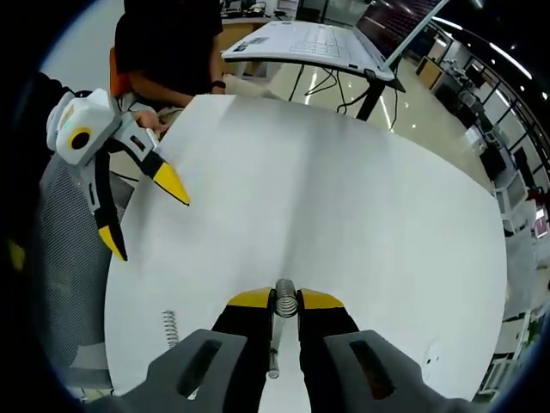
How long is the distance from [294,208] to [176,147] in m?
0.23

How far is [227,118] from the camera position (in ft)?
1.00

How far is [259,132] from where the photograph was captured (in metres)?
0.30

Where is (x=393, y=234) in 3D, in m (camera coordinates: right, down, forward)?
(0.174, 0.038, 0.247)

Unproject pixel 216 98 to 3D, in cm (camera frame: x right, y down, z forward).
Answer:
(-14.7, -24.8, 33.0)

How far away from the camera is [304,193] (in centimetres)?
25.8

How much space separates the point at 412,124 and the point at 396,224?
2275 mm

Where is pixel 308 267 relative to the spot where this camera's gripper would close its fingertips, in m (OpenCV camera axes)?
(0.029, 0.010, 0.094)

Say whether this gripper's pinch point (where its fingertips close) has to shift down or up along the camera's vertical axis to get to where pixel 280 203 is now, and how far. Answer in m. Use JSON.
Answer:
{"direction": "up", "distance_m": 0.071}

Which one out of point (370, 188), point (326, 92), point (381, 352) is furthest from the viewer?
point (326, 92)

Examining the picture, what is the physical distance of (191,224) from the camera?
0.739 ft

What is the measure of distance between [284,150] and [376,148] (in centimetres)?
18.7

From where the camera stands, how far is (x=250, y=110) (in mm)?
318

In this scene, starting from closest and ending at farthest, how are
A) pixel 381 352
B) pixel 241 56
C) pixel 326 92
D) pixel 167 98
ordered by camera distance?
pixel 381 352, pixel 241 56, pixel 167 98, pixel 326 92

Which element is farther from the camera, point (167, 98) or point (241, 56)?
point (167, 98)

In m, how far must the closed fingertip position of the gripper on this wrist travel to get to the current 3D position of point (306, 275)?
0.10

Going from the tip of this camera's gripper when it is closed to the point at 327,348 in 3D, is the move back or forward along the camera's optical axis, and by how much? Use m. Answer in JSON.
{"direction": "back", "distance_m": 0.076}

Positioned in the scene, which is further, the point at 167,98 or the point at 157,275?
the point at 167,98

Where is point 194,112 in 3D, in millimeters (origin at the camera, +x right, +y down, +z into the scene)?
(-184, -205, 309)

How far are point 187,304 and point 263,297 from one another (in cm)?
15.8

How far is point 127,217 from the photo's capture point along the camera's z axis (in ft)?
0.71

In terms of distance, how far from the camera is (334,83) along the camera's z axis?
1.62m

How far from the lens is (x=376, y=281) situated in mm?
218

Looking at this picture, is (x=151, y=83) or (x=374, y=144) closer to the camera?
(x=374, y=144)

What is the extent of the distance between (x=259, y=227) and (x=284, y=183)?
0.243 ft

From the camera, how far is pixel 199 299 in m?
0.19

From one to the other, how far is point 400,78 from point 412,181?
12.514 feet
